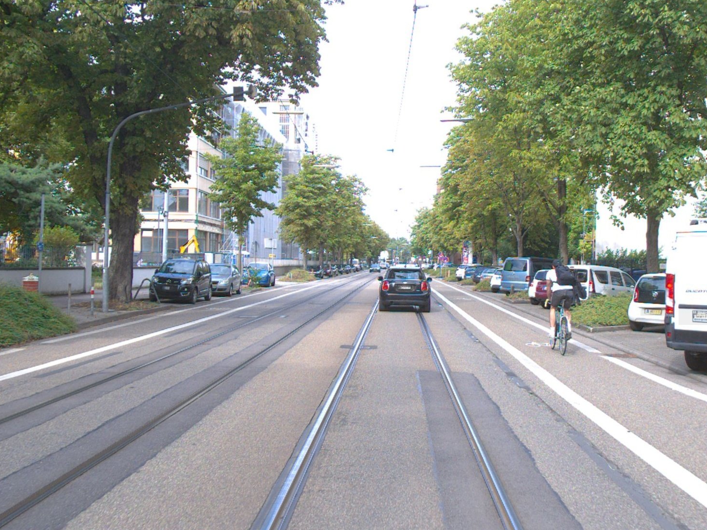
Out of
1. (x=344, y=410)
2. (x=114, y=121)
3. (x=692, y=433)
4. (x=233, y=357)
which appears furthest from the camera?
(x=114, y=121)

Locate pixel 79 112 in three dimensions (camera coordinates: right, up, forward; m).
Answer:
(-8.34, 4.43, 24.05)

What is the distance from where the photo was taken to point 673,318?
11874 millimetres

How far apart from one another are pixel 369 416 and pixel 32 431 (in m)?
3.14

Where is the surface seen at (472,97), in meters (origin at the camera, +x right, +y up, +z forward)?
(5.31, 7.10, 34.45)

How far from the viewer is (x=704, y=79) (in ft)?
79.5

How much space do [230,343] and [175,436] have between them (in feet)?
26.4

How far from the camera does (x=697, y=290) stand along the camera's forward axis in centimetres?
1113

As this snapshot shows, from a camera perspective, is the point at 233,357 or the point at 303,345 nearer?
the point at 233,357

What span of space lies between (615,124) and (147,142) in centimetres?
1391

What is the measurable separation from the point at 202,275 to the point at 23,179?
44.1ft

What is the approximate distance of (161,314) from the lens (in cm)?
2406

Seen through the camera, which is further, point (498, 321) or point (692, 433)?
point (498, 321)

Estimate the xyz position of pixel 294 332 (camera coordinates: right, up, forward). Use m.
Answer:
(-1.32, -1.43, 17.41)

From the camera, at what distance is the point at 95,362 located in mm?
12091

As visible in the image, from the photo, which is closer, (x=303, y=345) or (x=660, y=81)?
(x=303, y=345)

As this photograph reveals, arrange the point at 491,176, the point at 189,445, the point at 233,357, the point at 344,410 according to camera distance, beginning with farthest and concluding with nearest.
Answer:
the point at 491,176 > the point at 233,357 > the point at 344,410 > the point at 189,445

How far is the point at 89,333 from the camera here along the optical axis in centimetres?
1794

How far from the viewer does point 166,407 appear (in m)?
8.28

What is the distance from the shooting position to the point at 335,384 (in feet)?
32.6

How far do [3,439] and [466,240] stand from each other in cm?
7399

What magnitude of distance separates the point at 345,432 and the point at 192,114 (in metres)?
21.3

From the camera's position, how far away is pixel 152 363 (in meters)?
12.1
